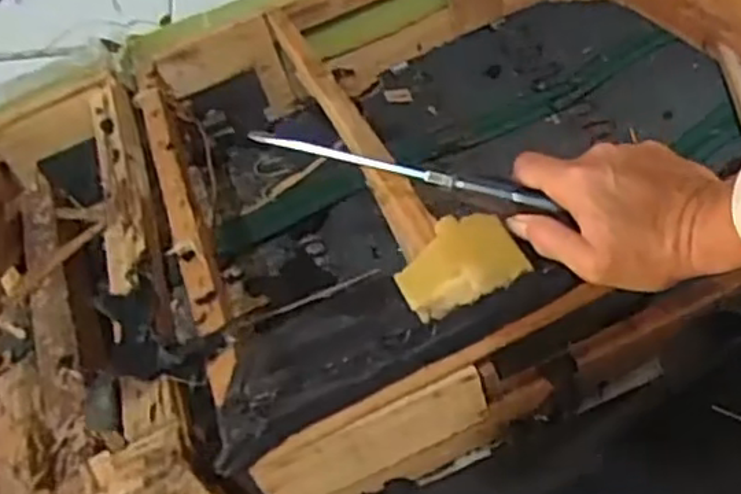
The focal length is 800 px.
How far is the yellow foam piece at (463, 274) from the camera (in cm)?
49.2
